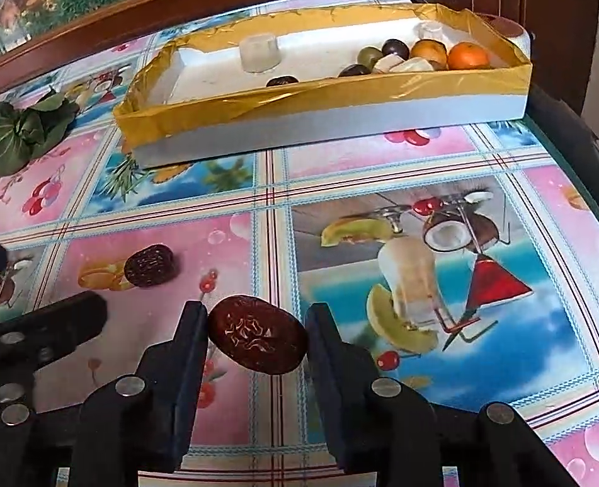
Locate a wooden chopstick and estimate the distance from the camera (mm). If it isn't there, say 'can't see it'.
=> can't see it
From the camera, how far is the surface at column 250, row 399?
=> 150mm
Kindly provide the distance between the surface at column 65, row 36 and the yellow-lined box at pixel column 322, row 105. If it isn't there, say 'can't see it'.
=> 1238mm
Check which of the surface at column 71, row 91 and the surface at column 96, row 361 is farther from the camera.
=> the surface at column 71, row 91
